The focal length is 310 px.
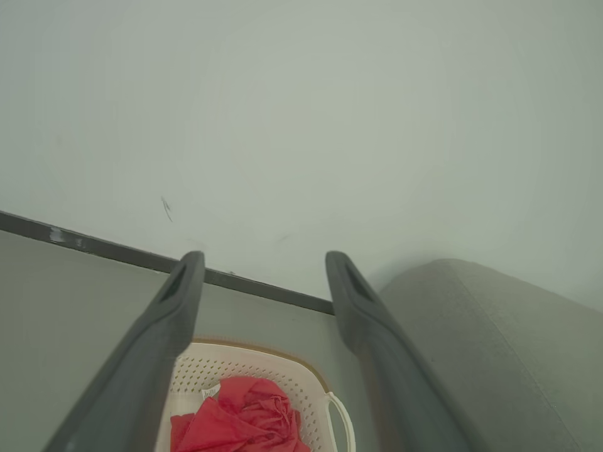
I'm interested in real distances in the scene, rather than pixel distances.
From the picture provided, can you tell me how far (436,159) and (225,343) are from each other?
1.656ft

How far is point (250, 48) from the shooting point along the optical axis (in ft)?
1.477

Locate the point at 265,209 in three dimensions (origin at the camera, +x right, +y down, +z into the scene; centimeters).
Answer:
(-7.3, -3.4, 63.2)

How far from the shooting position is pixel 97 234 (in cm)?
61.3

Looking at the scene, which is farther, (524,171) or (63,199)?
(524,171)

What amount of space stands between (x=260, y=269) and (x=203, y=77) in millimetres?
438

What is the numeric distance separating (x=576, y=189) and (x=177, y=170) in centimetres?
83.4

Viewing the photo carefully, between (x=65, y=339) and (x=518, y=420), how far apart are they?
2.342ft

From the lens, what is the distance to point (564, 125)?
0.592 m

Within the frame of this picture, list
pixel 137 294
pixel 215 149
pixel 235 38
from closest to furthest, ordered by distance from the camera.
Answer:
pixel 235 38, pixel 215 149, pixel 137 294

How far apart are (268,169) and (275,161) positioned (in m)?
0.022

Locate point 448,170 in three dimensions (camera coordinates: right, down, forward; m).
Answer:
(0.288, -0.109, 0.628)

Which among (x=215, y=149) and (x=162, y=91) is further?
(x=215, y=149)

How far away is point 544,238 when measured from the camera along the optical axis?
0.771 m

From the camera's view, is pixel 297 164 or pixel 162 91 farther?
pixel 297 164

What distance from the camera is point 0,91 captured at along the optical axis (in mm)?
423

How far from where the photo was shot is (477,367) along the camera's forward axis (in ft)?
1.722

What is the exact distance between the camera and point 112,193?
0.563 m

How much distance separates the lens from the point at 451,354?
0.569 metres

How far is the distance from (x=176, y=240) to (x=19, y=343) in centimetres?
31.9

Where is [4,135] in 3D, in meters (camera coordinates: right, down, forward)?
(-0.514, -0.157, 0.465)

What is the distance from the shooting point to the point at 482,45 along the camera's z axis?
0.489 m

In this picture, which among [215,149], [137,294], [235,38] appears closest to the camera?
[235,38]
